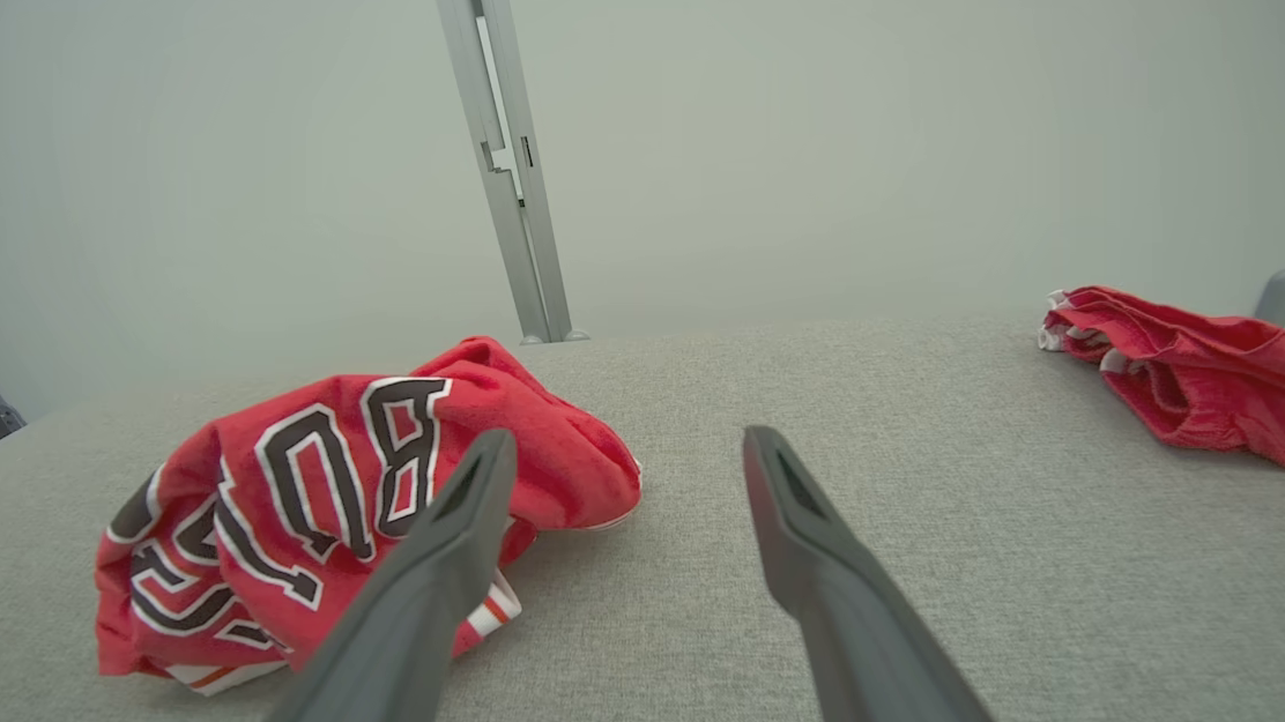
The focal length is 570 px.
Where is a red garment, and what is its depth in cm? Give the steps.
Position in the image: (1232, 382)
Edges: (1185, 446), (1211, 318)
Size in the image = √((1211 - 1185)² + (446 - 318)²) = 131 px
Real size ≈ 5.9 cm
Distance from the camera = focal length × real size / size in the image = 570 × 5.9 / 131 = 25.7 cm
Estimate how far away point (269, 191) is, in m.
0.760
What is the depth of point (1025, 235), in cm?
69.6
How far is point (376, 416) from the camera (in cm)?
18.3
